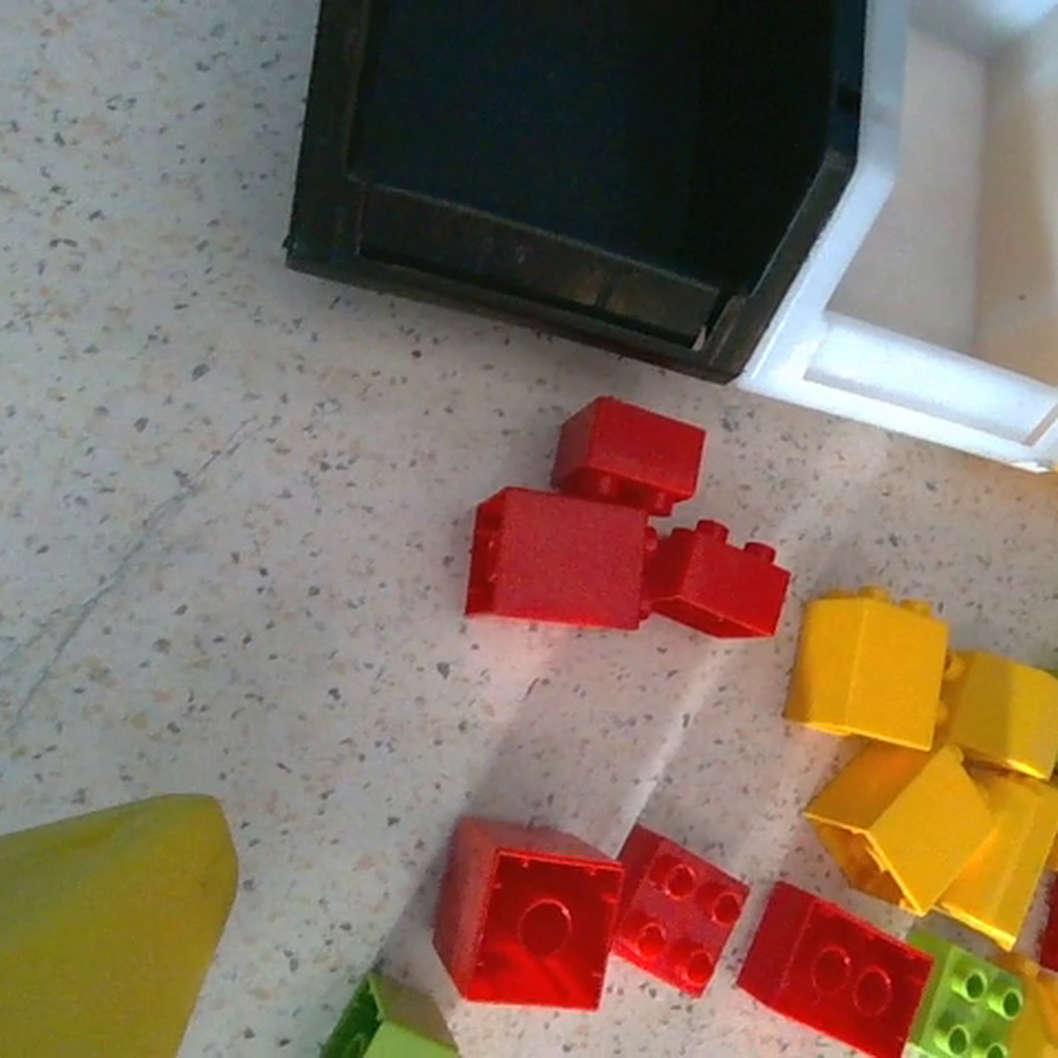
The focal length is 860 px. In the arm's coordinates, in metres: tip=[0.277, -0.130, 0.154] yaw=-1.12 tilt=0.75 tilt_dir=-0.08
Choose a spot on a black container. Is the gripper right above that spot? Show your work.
Black container: pixel (574, 243)
Spot straight below the gripper: (414, 735)
Gap right in the image ≈ 0.025 m
Gap up in the image ≈ 0.120 m
Image right, in the arm's axes = (cos(yaw), sin(yaw)) = (cos(-1.12), sin(-1.12)) = (0.436, -0.900)
Image up, in the arm's axes = (-sin(yaw), cos(yaw)) = (0.900, 0.436)
Move = gap right × image right + gap up × image up = 0.025 × (0.436, -0.900) + 0.120 × (0.900, 0.436) = (0.119, 0.030) m
New position = tip + move = (0.277, -0.130) + (0.119, 0.030) = (0.396, -0.100) m
Length of the move = √(0.119² + 0.030²) = 0.123 m
Lined up (within 0.02 m)? 0.123 ≥ 0.02, so no
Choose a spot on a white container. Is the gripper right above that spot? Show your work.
White container: pixel (1037, 221)
Spot straight below the gripper: (414, 735)
Gap right in the image ≈ 0.199 m
Gap up in the image ≈ 0.172 m
Image right, in the arm's axes = (cos(yaw), sin(yaw)) = (cos(-1.12), sin(-1.12)) = (0.436, -0.900)
Image up, in the arm's axes = (-sin(yaw), cos(yaw)) = (0.900, 0.436)
Move = gap right × image right + gap up × image up = 0.199 × (0.436, -0.900) + 0.172 × (0.900, 0.436) = (0.242, -0.104) m
New position = tip + move = (0.277, -0.130) + (0.242, -0.104) = (0.519, -0.234) m
Length of the move = √(0.242² + (-0.104)²) = 0.263 m
Lined up (within 0.02 m)? 0.263 ≥ 0.02, so no
